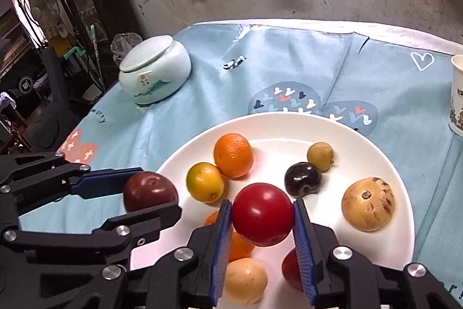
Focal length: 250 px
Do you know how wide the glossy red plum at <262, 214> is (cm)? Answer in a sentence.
Side to side, the width of the glossy red plum at <262, 214> is about 2.7 centimetres.

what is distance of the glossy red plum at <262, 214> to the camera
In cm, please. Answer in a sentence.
The camera sees the glossy red plum at <262, 214> at a depth of 10.1 centimetres.

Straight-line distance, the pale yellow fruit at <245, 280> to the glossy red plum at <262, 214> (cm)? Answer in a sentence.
The direct distance between the pale yellow fruit at <245, 280> and the glossy red plum at <262, 214> works out to 8.8 centimetres.

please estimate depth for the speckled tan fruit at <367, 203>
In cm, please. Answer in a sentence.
Looking through the camera, the speckled tan fruit at <367, 203> is about 17.8 centimetres away.

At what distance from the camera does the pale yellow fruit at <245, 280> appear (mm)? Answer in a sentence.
The camera is separated from the pale yellow fruit at <245, 280> by 157 millimetres.

